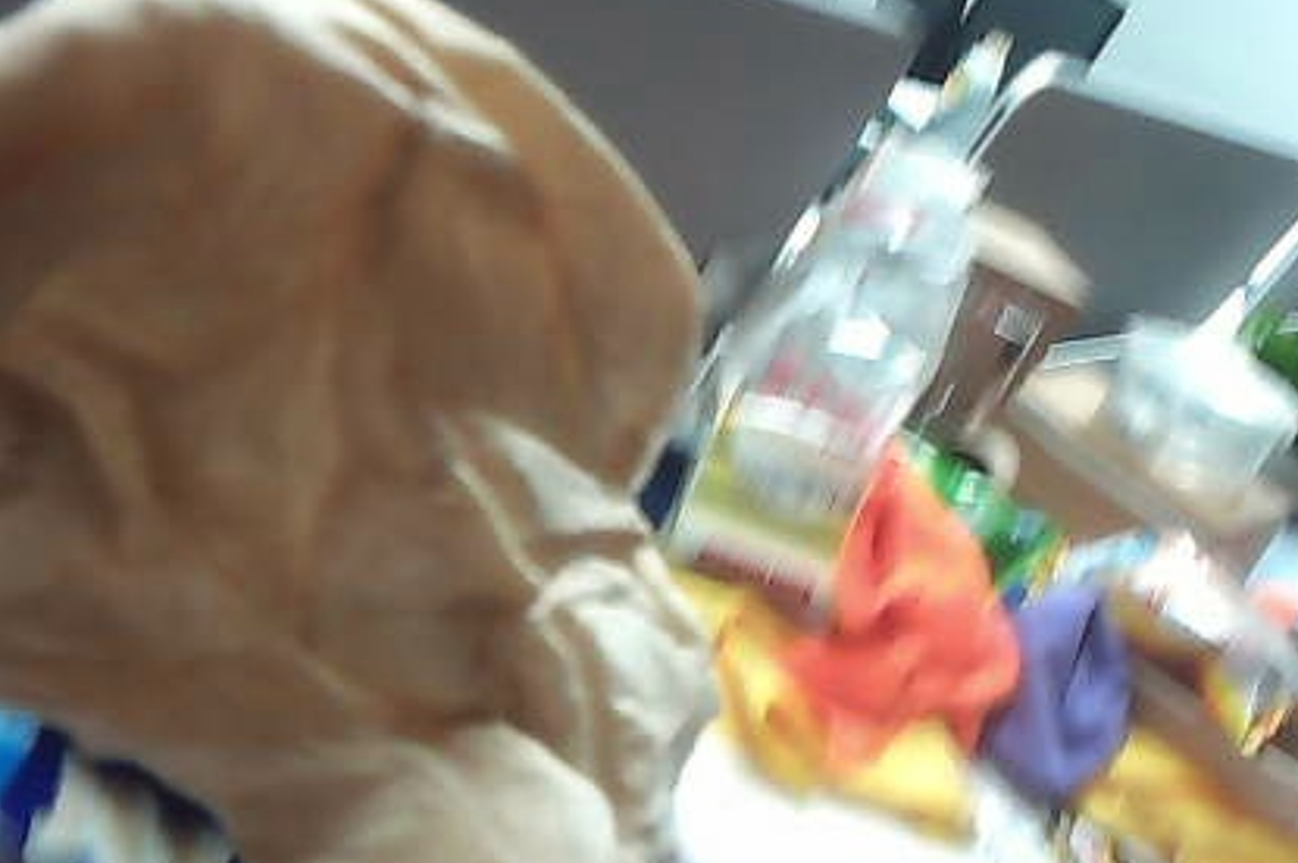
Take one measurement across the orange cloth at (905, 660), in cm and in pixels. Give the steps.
Real size ≈ 15.6 cm
Edges: (855, 761), (970, 532)
Size in the image = √((970 − 855)² + (761 − 532)²) = 256 px
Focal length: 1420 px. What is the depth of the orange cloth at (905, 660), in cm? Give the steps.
Depth = focal length × real size / size in the image = 1420 × 15.6 / 256 = 86.5 cm
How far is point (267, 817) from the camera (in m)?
0.108
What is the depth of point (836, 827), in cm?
75.4
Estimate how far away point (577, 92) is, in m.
0.667
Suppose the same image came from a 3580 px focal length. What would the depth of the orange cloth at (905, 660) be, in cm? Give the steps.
Depth = focal length × real size / size in the image = 3580 × 15.6 / 256 = 218.2 cm
